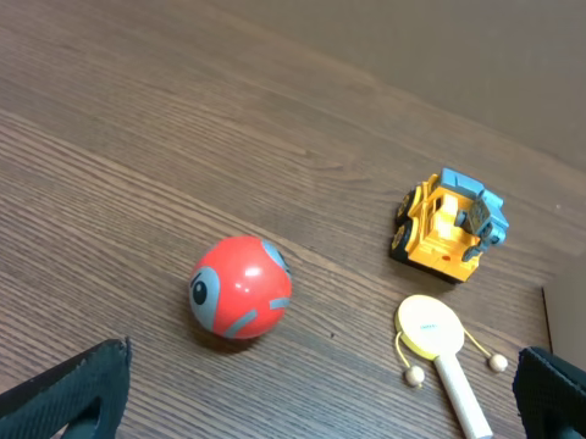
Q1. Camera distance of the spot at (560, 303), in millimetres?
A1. 313

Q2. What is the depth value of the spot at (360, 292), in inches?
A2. 11.6

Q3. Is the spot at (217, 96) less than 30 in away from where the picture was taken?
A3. yes

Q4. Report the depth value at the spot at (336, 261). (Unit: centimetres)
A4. 30.9

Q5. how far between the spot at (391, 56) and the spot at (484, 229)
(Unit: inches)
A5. 15.0

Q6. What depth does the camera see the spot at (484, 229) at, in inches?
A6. 9.7

